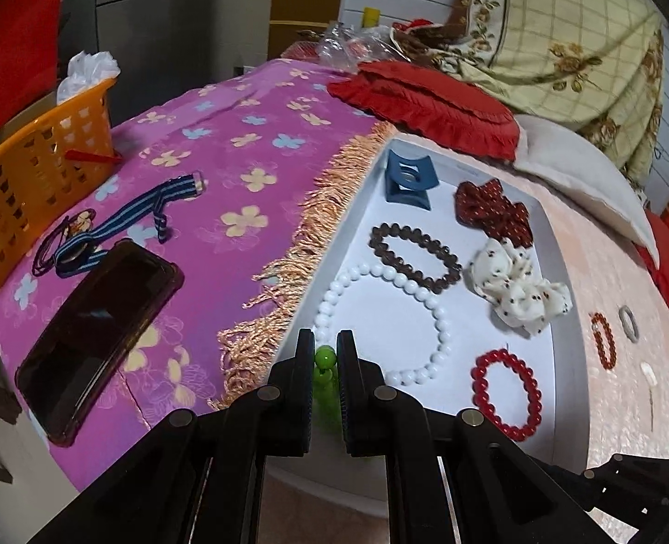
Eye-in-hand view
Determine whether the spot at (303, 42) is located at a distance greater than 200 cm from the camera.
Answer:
nope
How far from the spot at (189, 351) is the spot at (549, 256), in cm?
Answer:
~33.6 cm
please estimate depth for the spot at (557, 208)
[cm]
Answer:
Close to 35.9 cm.
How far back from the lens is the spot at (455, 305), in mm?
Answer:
Close to 197 mm.
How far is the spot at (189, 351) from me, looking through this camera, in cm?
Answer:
I'd estimate 15.4 cm.
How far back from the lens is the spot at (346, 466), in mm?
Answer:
Looks like 122 mm.
